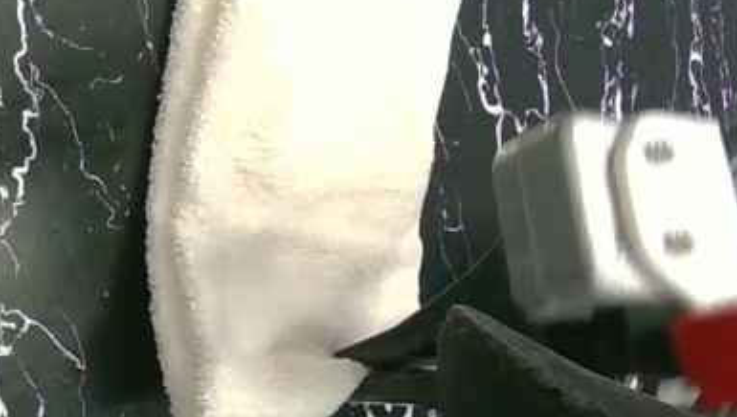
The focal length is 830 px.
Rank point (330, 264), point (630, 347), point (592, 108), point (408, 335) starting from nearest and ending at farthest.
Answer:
1. point (630, 347)
2. point (408, 335)
3. point (330, 264)
4. point (592, 108)

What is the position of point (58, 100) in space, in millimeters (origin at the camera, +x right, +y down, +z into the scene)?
(-100, -35, 255)

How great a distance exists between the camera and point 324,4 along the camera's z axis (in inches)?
12.93

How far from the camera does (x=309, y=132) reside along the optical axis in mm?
327

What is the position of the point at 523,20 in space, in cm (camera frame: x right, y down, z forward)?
(8.1, -10.2, 47.4)

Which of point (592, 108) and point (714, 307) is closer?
point (714, 307)

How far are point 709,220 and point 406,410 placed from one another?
266 mm

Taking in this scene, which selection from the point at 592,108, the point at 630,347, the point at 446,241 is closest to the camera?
the point at 630,347

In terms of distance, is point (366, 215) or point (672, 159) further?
point (366, 215)

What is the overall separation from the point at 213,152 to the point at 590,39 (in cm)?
32.0

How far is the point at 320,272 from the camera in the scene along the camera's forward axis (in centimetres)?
33.7

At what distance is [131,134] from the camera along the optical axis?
279mm

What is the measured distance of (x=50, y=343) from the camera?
0.26m

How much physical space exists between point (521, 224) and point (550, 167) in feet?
0.05

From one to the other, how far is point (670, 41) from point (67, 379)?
1.660 feet

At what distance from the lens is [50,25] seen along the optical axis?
0.25 meters

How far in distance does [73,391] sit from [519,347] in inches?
7.84

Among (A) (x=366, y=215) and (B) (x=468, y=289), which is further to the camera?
(A) (x=366, y=215)

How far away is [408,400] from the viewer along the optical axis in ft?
0.98

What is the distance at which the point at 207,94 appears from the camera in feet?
0.93

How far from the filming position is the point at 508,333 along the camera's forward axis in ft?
0.41

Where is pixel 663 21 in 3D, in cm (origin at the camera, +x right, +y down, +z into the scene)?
(19.8, -12.8, 61.8)

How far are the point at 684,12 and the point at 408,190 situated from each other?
36.1cm
